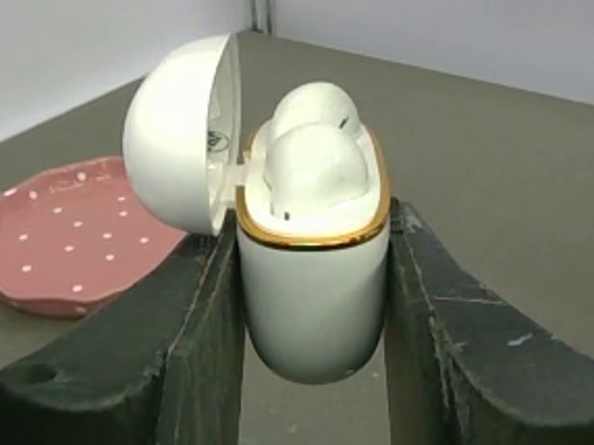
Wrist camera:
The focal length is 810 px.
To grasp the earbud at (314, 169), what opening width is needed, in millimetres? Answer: 14 mm
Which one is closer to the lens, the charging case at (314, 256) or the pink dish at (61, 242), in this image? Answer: the charging case
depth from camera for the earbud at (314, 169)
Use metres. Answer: 0.112 m
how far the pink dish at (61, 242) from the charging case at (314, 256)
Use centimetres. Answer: 53.8 cm
